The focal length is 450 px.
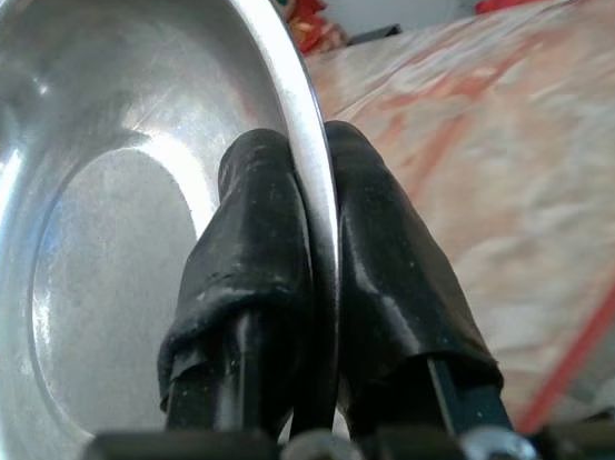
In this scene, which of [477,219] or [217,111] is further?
[477,219]

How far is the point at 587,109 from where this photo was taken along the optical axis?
287mm

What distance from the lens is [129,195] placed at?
140mm

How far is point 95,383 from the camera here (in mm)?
137

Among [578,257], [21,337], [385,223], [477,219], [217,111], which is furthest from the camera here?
[477,219]

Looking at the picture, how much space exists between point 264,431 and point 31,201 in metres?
0.154

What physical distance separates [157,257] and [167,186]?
21 mm

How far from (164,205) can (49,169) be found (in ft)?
0.235

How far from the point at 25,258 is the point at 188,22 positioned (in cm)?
11.8

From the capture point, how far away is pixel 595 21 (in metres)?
0.345

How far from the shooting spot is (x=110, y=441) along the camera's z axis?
0.169 feet

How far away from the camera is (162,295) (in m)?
0.124

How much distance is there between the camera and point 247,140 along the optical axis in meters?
0.079

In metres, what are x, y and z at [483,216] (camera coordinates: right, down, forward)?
(0.107, -0.009, 0.272)

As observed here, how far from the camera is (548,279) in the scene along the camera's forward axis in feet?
0.703

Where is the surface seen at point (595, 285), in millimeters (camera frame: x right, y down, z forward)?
(126, 24, 198)

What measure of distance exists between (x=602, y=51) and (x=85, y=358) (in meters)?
0.373

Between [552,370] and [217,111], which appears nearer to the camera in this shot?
[217,111]

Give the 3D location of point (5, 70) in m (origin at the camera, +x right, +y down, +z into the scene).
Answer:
(-0.112, -0.059, 0.158)

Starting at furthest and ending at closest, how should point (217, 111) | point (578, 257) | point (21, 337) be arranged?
1. point (578, 257)
2. point (21, 337)
3. point (217, 111)

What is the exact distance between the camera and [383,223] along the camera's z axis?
6.2 centimetres

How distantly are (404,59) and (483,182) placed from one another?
0.315 metres
